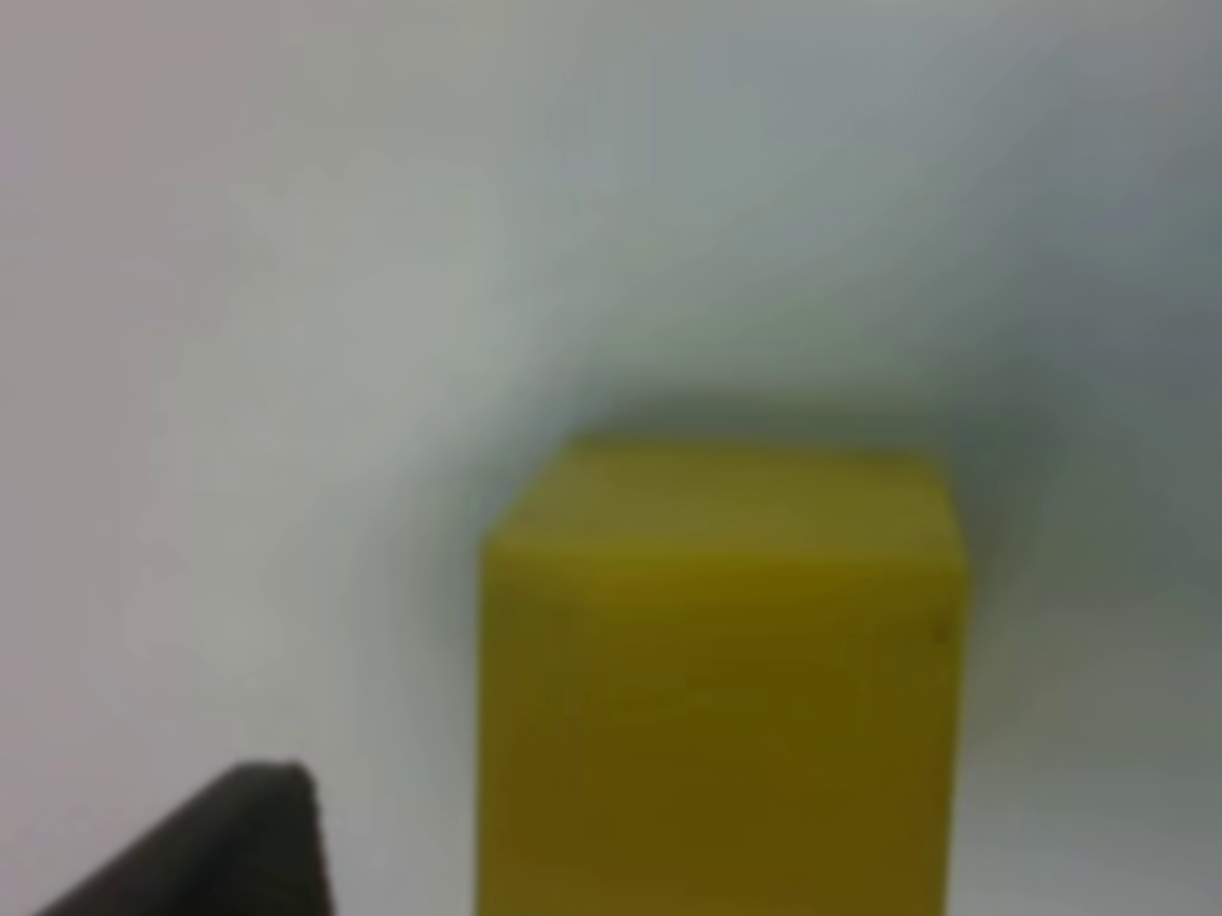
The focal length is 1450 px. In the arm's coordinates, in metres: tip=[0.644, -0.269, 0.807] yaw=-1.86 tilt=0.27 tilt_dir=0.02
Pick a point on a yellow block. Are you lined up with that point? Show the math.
Yellow block: pixel (721, 661)
Going straight down, the gripper lands at: (800, 816)
Gap right in the image ≈ -0.006 m
Gap up in the image ≈ 0.013 m
Image right, in the arm's axes = (cos(yaw), sin(yaw)) = (cos(-1.86), sin(-1.86)) = (-0.285, -0.958)
Image up, in the arm's axes = (-sin(yaw), cos(yaw)) = (0.958, -0.285)
Move = gap right · image right + gap up · image up = -0.006 · (-0.285, -0.958) + 0.013 · (0.958, -0.285) = (0.014, 0.002) m
Target = tip + move = (0.644, -0.269) + (0.014, 0.002) = (0.658, -0.267) m
Distance to move = √(0.014² + 0.002²) = 0.014 m
Lined up (within 0.02 m)? 0.014 < 0.02, so yes
